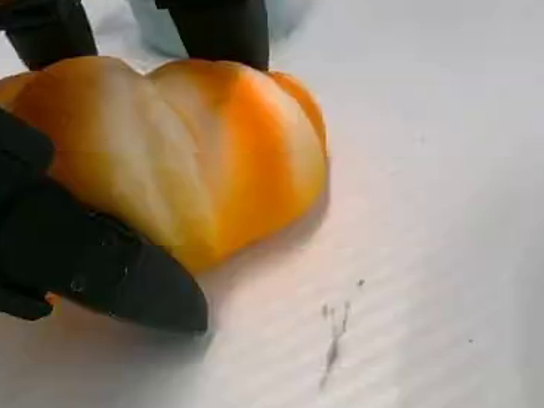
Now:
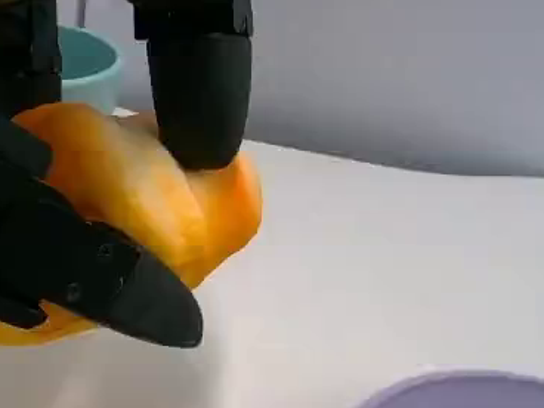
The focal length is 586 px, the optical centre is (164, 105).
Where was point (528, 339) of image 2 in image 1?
out of view
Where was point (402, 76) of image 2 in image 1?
out of view
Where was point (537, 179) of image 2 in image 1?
out of view
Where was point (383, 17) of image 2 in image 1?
out of view
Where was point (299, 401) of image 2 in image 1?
out of view
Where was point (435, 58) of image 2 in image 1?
out of view
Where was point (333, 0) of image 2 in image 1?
out of view
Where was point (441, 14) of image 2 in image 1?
out of view
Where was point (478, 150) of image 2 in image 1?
out of view
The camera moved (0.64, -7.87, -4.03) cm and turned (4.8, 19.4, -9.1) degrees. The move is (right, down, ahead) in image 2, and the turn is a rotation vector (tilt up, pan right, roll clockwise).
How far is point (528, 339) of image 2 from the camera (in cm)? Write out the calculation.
Same point in image 1: out of view, so can't triangulate
Estimated depth ≈ 27.3 cm
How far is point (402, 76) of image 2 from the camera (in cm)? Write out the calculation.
Same point in image 1: out of view, so can't triangulate
Estimated depth ≈ 41.9 cm
